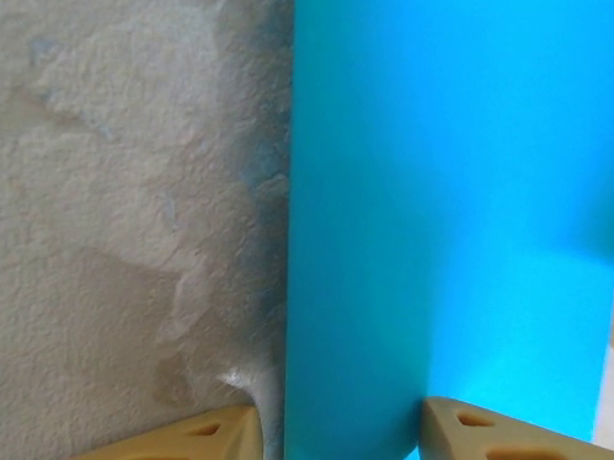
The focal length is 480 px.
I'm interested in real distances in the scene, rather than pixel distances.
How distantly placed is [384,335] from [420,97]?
42 millimetres

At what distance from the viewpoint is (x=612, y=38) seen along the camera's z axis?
0.095 metres

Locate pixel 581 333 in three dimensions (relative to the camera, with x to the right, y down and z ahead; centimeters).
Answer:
(6.9, 2.6, 11.6)

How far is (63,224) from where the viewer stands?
0.213ft

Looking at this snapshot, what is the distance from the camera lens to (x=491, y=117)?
8.6 cm

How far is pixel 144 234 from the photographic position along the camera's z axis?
0.071 m

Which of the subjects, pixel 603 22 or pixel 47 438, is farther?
pixel 603 22

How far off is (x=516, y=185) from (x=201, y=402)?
0.236 feet

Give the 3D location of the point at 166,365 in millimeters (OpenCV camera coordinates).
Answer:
(-23, 22, 79)

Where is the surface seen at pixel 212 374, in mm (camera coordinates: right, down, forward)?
(-17, 25, 84)

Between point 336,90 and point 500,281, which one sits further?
point 500,281

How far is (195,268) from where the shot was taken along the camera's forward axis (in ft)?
0.252

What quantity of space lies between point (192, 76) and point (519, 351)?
0.090m

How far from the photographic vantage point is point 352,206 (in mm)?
79

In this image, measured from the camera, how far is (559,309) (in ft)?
0.361

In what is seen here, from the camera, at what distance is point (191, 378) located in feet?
0.270

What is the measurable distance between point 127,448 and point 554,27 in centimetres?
10.3

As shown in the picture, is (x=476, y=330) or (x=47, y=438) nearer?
(x=47, y=438)

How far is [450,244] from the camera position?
0.088m

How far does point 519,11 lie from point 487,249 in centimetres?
4.3
